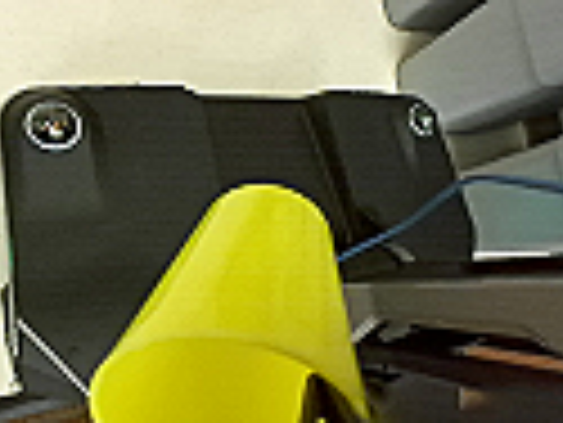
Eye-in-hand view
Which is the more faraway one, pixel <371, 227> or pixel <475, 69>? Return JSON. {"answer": "pixel <475, 69>"}
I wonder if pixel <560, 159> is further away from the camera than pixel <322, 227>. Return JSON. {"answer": true}
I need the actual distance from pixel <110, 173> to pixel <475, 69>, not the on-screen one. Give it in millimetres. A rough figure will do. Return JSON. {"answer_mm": 768}
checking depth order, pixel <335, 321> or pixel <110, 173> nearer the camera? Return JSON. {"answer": "pixel <335, 321>"}
